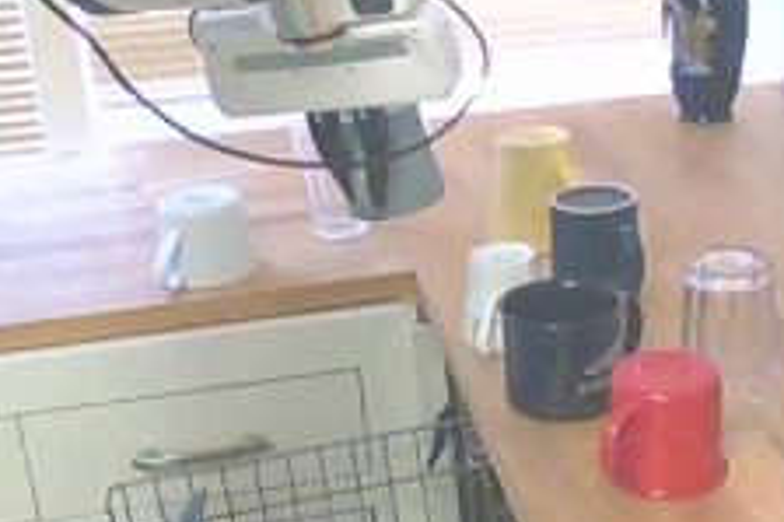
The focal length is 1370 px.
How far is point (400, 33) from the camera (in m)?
1.000
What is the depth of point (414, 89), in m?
1.030
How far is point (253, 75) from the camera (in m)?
1.051
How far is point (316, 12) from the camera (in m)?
0.980
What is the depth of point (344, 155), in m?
1.089
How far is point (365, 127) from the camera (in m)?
1.069
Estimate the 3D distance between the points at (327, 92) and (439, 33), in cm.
10.4
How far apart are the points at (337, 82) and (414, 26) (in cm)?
8.5
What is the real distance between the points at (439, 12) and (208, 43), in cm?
18.0
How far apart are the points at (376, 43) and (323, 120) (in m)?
0.088
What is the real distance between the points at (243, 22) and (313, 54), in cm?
5.9
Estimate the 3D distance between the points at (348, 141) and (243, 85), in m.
0.094
